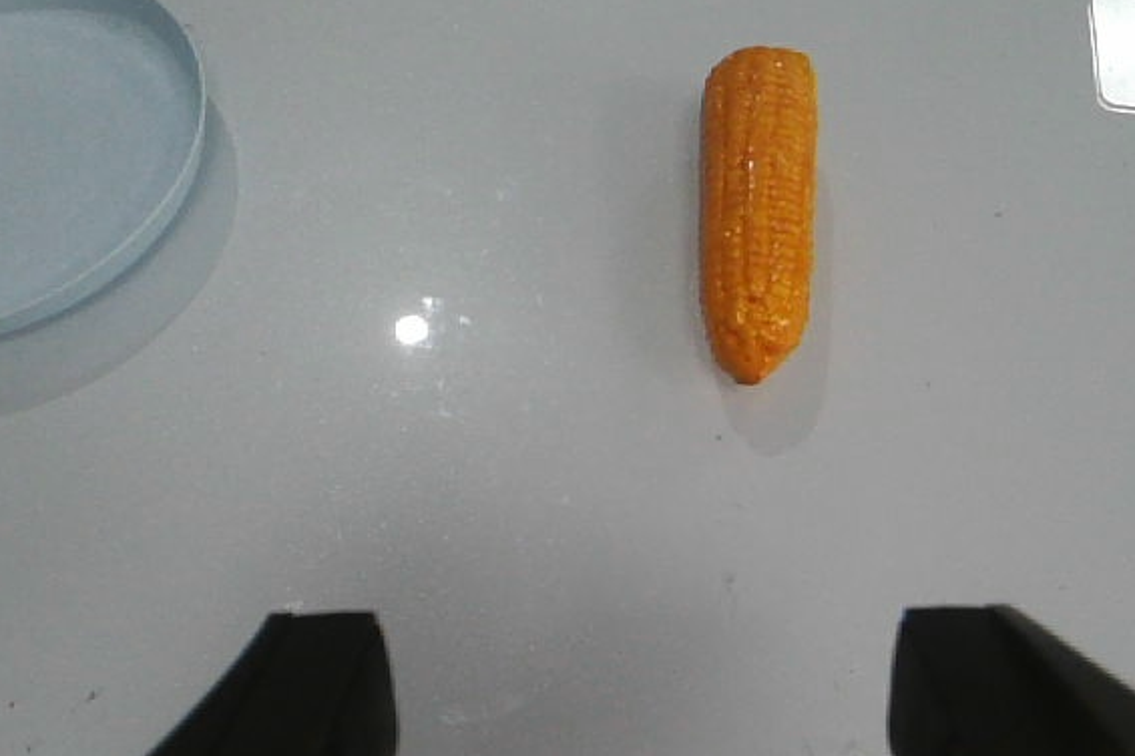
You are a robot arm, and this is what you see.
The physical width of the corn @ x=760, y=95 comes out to 0.039 metres.
